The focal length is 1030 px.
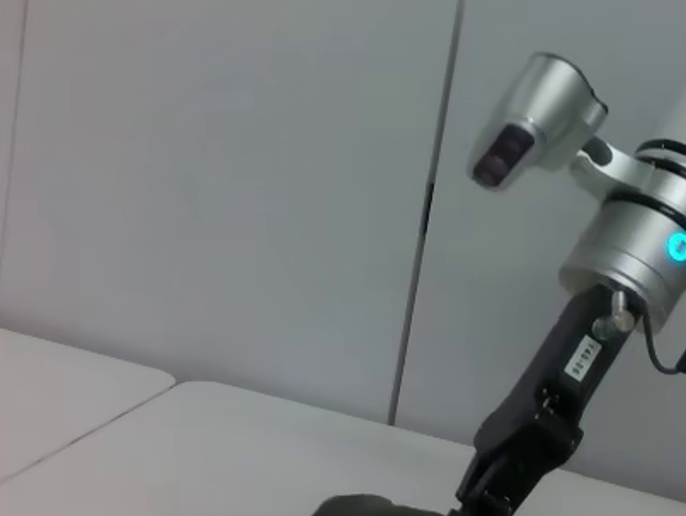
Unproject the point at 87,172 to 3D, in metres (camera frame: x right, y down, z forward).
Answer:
(-0.226, -0.076, 0.919)

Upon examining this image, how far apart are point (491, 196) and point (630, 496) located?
25.0 cm

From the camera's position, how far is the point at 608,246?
542 millimetres

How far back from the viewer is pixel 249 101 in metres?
0.864

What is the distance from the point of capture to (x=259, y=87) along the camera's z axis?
0.860 m

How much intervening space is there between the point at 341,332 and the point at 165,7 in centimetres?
31.2

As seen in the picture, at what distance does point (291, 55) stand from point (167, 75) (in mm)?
114

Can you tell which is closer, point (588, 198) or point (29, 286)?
point (588, 198)

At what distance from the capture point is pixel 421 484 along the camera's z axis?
2.474ft

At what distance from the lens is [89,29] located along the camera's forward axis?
0.896 m

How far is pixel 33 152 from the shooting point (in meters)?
0.931

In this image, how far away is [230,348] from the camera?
2.973 feet

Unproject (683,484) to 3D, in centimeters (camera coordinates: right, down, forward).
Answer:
(26.4, 17.5, 81.5)

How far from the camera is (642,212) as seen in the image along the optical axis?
54.7 cm

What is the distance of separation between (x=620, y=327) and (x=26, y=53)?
615 millimetres

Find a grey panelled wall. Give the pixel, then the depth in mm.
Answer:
(162, 57), 880 mm
